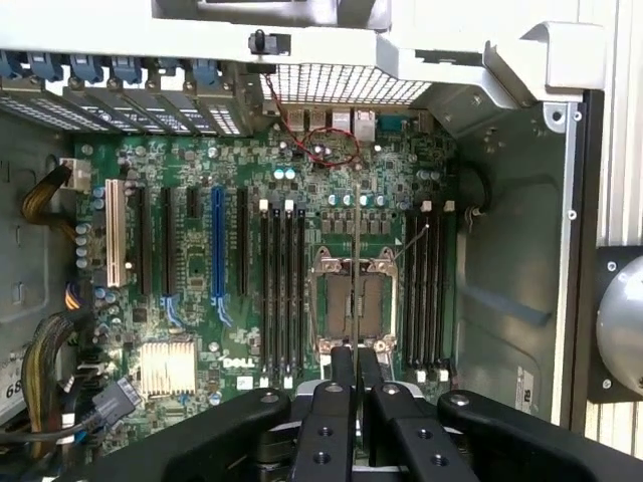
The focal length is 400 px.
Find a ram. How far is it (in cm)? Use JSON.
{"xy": [300, 271], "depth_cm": 33.8}
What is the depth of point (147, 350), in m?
0.329
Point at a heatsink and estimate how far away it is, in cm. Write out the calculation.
Location: (168, 365)
Endpoints: (140, 368), (196, 368)
Apparent size = 196 - 140 = 56 px
Actual size ≈ 4.7 cm
Depth = focal length × actual size / apparent size = 400 × 4.7 / 56 = 33.6 cm
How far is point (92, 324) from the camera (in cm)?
33.0
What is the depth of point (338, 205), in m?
0.341
